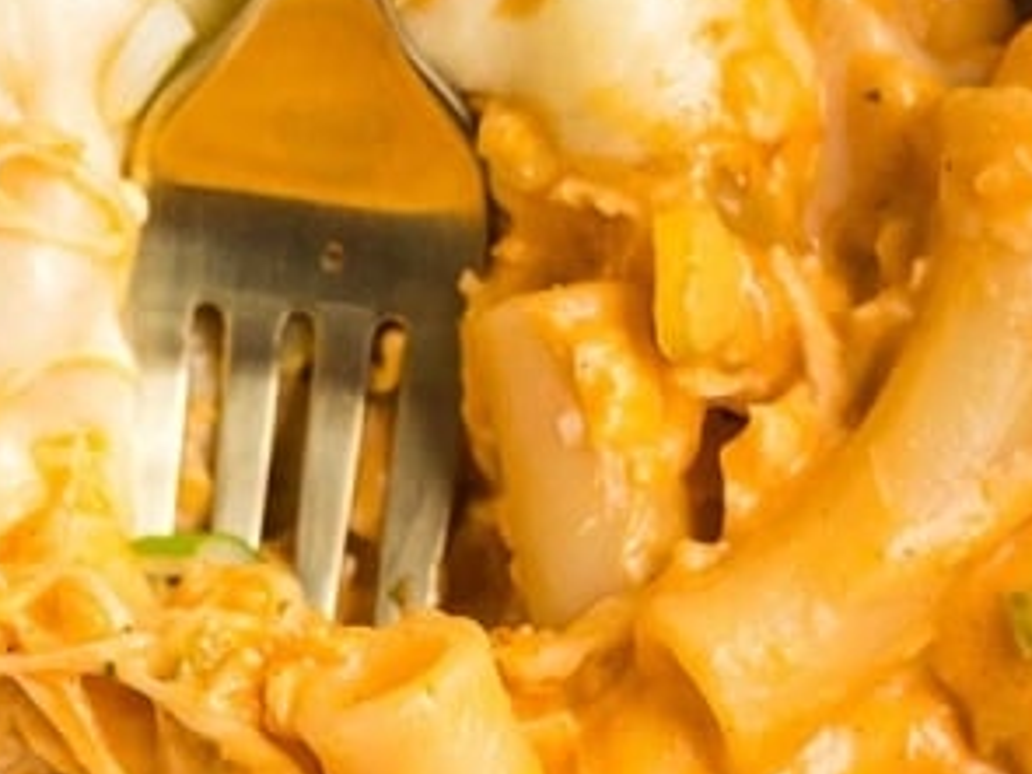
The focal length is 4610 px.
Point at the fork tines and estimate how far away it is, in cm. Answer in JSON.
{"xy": [306, 351], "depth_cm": 32.0}
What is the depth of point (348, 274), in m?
0.318
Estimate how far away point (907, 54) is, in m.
0.314
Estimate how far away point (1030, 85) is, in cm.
30.2
